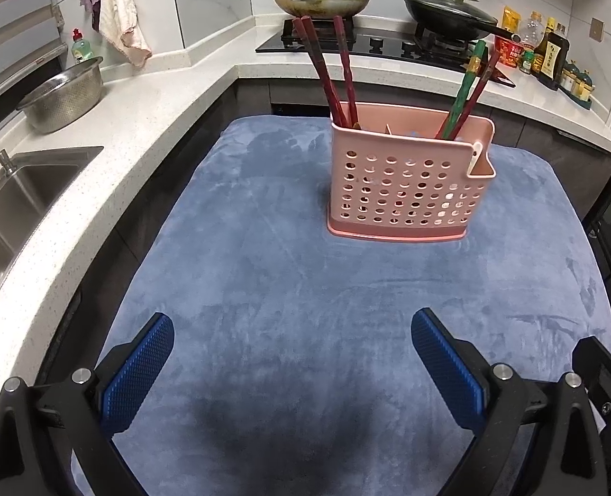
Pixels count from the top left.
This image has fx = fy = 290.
How long would a straight line from the spot at (208, 312) to the spot at (280, 174) be?
[1] 5 inches
[2] 9 inches
-> 2
Do you think the spot at (406, 138) or the spot at (326, 250) is closer to the camera?
[1] the spot at (406, 138)
[2] the spot at (326, 250)
-> 1
If I'm looking through this camera, how far away is the spot at (133, 218)?
[1] 29 inches
[2] 16 inches
[3] 52 inches
[4] 96 inches
-> 2
Compute the depth difference, the spot at (280, 174) minus the spot at (483, 135).
[1] 2 inches
[2] 10 inches
[3] 6 inches
[4] 3 inches
-> 3
Does the camera see the spot at (126, 389) at a greater distance than the spot at (208, 312)?
[1] Yes
[2] No
-> 2
Between the spot at (406, 138) and the spot at (126, 389), how far is it?
[1] 17 inches
[2] 10 inches
-> 2
